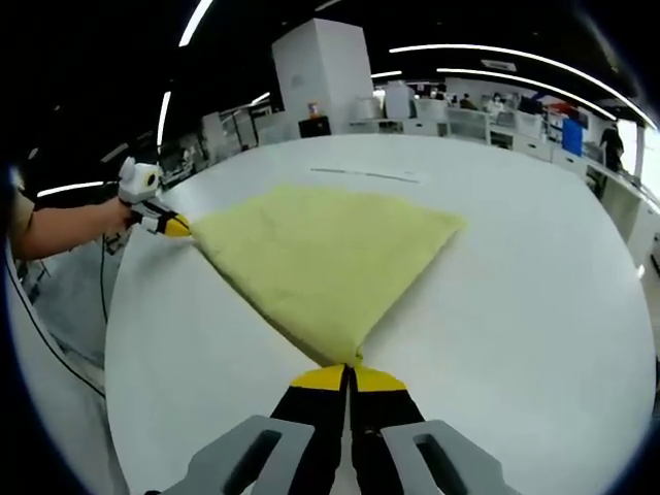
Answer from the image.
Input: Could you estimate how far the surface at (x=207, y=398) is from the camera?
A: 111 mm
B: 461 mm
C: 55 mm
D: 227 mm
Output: A
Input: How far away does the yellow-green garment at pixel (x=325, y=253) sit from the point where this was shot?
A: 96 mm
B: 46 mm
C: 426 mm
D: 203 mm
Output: D
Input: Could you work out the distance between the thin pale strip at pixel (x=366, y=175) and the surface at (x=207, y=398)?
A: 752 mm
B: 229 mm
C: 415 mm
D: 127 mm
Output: C
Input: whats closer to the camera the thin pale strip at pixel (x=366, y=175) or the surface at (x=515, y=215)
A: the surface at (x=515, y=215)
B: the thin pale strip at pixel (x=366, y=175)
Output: A
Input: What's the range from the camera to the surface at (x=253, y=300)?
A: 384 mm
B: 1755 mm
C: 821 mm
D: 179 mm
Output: D
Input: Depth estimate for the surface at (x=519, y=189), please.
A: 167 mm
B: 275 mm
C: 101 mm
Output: B
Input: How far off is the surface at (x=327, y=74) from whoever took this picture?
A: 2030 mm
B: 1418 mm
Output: A
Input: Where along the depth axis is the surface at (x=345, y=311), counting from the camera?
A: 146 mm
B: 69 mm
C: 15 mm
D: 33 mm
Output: A
